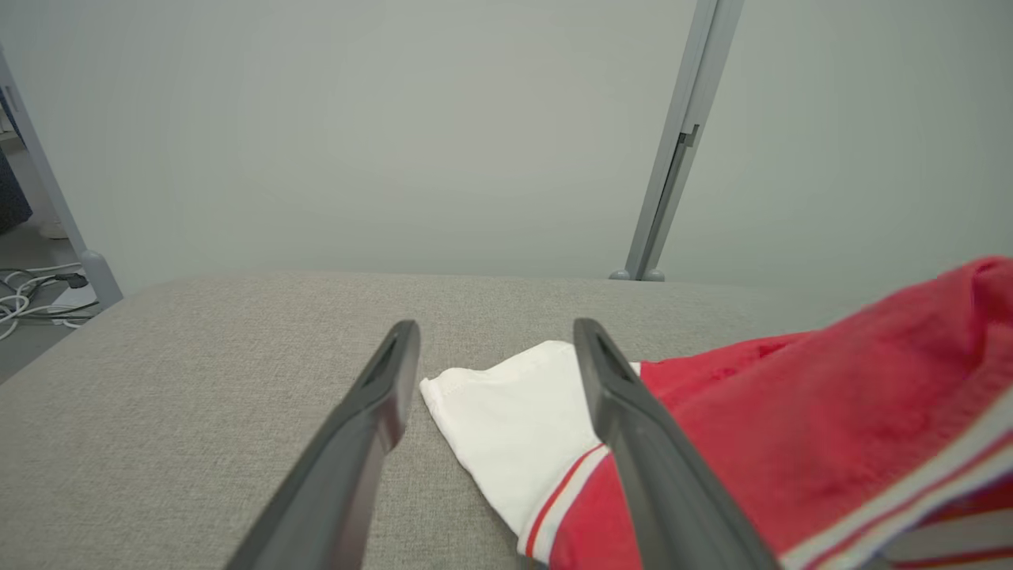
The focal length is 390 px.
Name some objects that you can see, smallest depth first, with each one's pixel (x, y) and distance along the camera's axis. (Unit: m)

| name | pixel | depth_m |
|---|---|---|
| white partition panel | [179, 138] | 0.572 |
| white partition panel | [863, 149] | 0.640 |

